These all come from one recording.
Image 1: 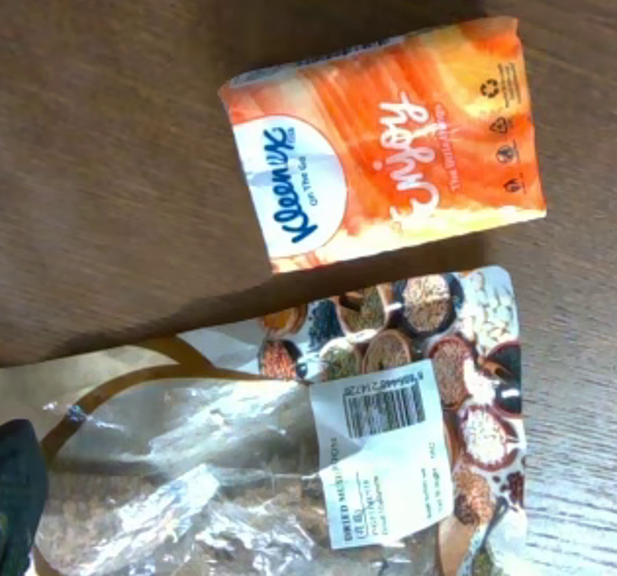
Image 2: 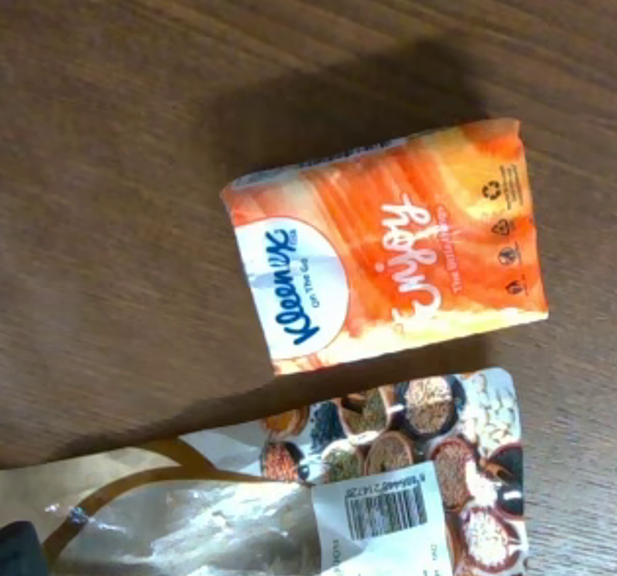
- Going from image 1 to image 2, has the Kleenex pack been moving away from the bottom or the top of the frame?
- The top
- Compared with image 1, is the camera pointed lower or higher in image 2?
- Higher
